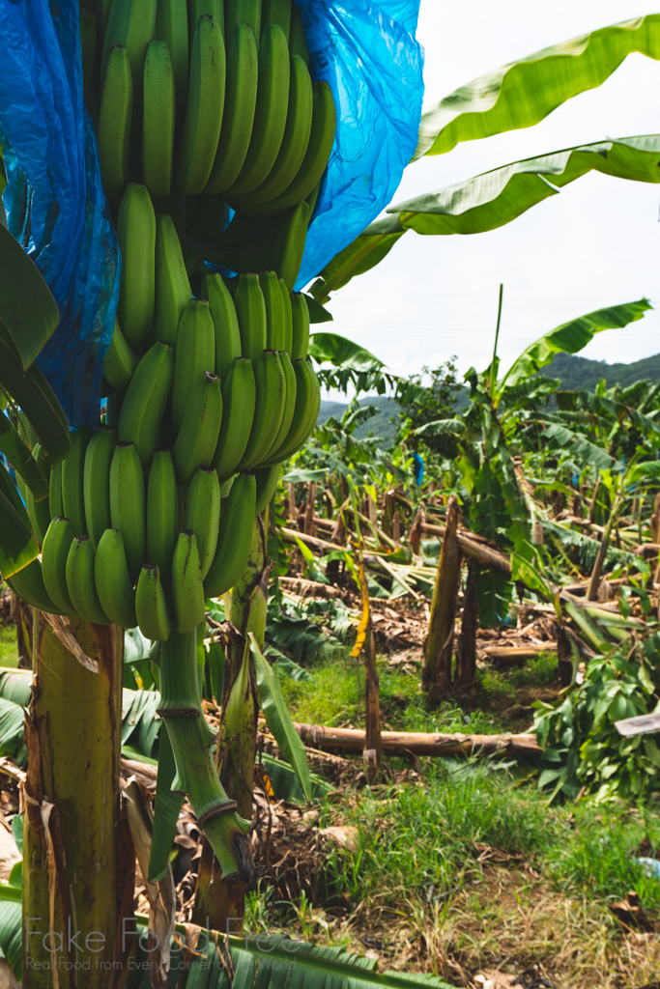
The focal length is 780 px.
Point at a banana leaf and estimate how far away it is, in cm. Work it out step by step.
Location: (279, 717)
Opposite edges: (249, 634), (311, 798)
Span in pixels = √((311 - 249)² + (798 - 634)²) = 175 px
Physical span ≈ 33.4 cm
Distance from the camera = focal length × physical span / span in pixels = 780 × 33.4 / 175 = 148.9 cm
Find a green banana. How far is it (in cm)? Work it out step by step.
Location: (202, 108)
Opposite edges: (190, 195), (212, 16)
Span in pixels = √((212 - 190)² + (195 - 16)²) = 180 px
Physical span ≈ 19.4 cm
Distance from the camera = focal length × physical span / span in pixels = 780 × 19.4 / 180 = 84.1 cm
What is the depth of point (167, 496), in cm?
84.3
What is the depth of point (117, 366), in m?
0.832
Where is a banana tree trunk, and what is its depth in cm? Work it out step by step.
Location: (238, 735)
Opposite edges: (216, 928), (264, 516)
Span in pixels = √((264 - 216)² + (928 - 516)²) = 415 px
Physical span ≈ 79.4 cm
Distance from the camera = focal length × physical span / span in pixels = 780 × 79.4 / 415 = 149.2 cm
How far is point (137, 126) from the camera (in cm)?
84.7
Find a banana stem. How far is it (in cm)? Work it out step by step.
Location: (200, 759)
Opposite edges: (166, 641), (238, 882)
Span in pixels = √((238 - 166)² + (882 - 641)²) = 252 px
Physical span ≈ 27.6 cm
Distance from the camera = focal length × physical span / span in pixels = 780 × 27.6 / 252 = 85.4 cm
